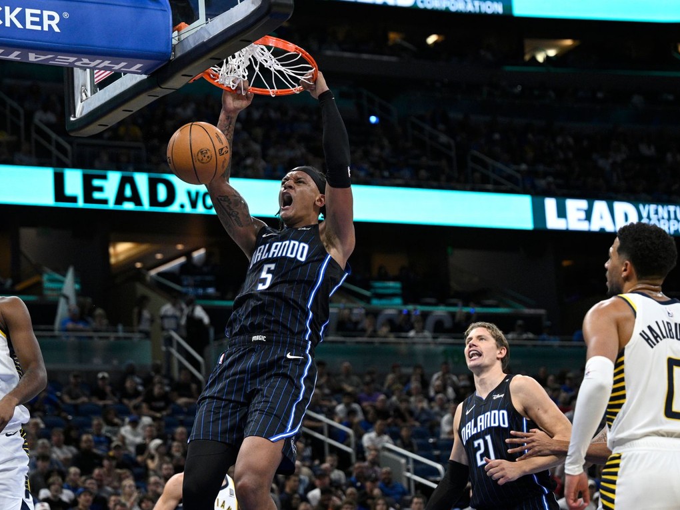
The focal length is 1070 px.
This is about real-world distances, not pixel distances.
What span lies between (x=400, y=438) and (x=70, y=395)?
5177 mm

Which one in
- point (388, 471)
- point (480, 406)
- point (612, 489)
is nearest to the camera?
point (612, 489)

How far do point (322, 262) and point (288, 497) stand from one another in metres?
7.92

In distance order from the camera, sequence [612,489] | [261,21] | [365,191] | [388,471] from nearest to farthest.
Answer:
[612,489]
[261,21]
[388,471]
[365,191]

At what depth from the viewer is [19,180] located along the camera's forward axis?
73.1 feet

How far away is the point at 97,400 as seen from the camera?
16461mm

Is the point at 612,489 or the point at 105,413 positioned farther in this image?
the point at 105,413

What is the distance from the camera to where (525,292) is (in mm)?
32332

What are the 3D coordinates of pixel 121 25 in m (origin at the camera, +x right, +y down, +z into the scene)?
(-1.29, -1.35, 6.27)

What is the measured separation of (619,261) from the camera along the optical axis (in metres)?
4.79

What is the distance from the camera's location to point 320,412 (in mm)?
17376

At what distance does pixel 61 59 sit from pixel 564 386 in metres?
15.8

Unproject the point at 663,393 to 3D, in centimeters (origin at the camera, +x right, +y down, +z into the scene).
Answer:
(134, 57, 451)

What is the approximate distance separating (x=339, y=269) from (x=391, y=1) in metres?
25.5

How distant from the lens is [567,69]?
33.6m

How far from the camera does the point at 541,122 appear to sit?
111 feet

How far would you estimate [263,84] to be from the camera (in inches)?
334

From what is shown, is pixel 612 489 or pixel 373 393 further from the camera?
pixel 373 393

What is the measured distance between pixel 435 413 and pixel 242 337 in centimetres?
1257

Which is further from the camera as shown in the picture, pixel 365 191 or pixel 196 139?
pixel 365 191

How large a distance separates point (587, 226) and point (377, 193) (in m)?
5.84

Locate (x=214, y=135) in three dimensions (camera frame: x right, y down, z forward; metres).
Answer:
(-0.74, -0.70, 6.26)

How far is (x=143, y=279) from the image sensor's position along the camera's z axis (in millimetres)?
26503
